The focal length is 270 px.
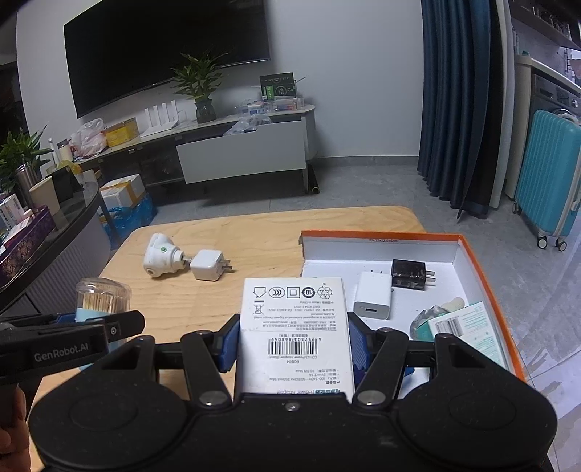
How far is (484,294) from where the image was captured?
9.08 inches

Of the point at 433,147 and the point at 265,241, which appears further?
the point at 433,147

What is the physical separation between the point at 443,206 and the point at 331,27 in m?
1.080

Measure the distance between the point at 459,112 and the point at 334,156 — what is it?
0.800m

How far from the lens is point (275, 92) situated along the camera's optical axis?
3.955 ft

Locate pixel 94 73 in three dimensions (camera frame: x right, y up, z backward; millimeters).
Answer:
(-1184, 1089, -1002)

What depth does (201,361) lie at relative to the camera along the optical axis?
0.248ft

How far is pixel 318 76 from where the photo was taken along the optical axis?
3.961 ft

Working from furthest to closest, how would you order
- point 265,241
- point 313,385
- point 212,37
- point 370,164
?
point 370,164 > point 212,37 > point 265,241 > point 313,385

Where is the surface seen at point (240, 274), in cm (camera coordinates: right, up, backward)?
(-7.0, -2.4, -35.6)

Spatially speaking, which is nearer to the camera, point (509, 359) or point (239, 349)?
point (239, 349)

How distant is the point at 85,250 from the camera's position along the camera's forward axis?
0.553 m

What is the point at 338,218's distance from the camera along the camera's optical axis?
0.434 m

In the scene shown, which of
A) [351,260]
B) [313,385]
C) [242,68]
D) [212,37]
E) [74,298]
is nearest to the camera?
[313,385]

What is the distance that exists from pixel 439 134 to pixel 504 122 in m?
0.333

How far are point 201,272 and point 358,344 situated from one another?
281 millimetres

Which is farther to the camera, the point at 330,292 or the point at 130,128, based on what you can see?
the point at 130,128

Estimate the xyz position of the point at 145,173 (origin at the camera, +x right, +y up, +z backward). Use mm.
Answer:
(-767, 431, -1216)

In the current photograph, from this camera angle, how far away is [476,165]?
2.877 ft

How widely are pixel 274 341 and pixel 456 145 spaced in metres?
1.247

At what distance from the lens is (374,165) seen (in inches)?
60.37

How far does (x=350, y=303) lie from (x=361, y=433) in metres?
0.251

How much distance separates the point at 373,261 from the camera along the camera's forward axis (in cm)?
33.4
